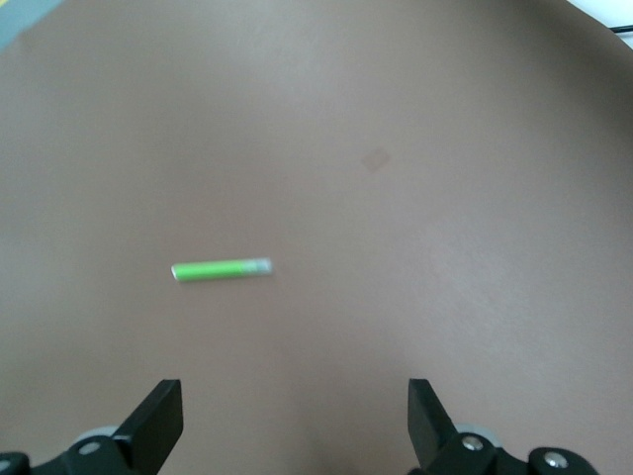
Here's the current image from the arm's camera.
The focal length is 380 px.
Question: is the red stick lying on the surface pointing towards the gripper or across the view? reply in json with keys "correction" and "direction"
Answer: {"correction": "the stick is green, not red", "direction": "across the view"}

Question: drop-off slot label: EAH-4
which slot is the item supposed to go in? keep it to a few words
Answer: slot EAH-4

Question: Guess how far the spot at x=394, y=84 is from the lens. Tell me briefly.
Answer: 18.4 inches or so.

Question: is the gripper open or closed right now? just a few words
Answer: it's open

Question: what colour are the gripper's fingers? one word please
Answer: black

